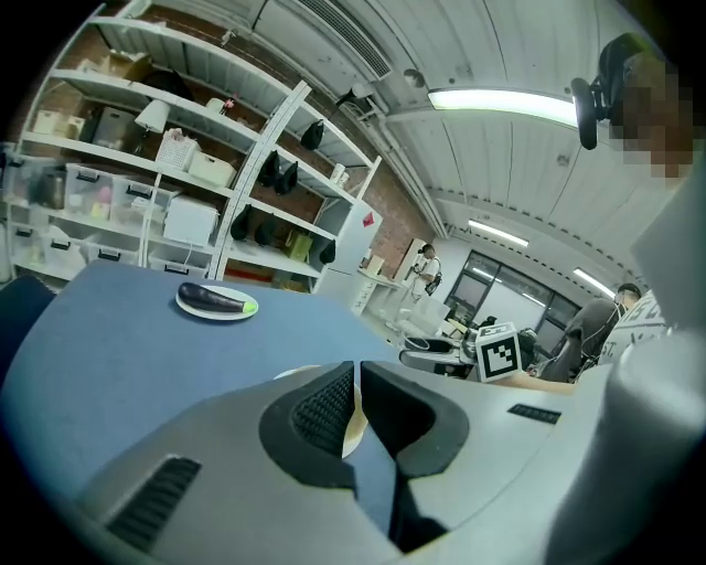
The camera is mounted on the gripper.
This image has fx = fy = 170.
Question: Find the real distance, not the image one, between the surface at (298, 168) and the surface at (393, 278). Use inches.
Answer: 129.5 in or so.

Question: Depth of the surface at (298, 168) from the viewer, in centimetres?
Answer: It's about 117.2 cm away.

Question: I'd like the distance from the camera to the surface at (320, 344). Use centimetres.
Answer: The depth is 36.7 cm.

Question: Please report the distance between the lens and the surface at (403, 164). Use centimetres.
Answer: Its depth is about 217.2 cm.

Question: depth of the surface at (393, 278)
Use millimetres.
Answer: Looks like 4013 mm.

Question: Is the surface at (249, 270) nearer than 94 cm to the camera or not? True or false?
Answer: False

